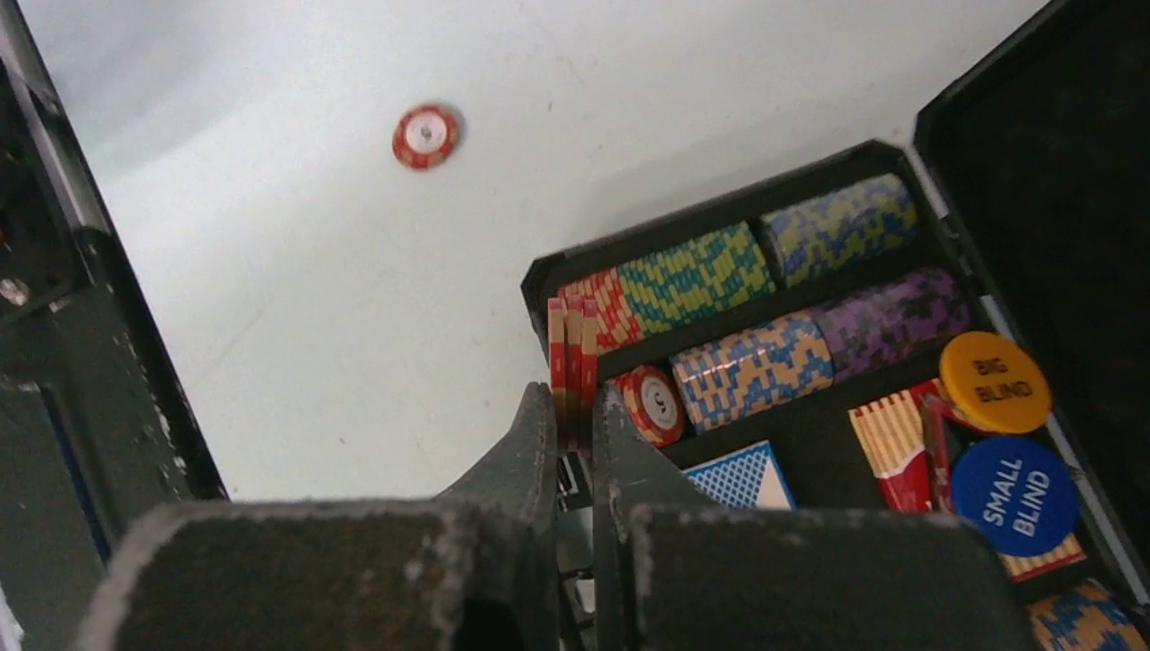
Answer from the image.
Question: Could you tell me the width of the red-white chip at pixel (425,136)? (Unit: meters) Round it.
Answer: 0.05 meters.

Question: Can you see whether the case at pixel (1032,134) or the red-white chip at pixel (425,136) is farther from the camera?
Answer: The red-white chip.

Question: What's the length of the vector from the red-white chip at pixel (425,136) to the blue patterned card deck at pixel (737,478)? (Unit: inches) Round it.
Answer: 11 inches.

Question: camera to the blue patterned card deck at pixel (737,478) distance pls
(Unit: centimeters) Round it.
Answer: 26 centimeters.

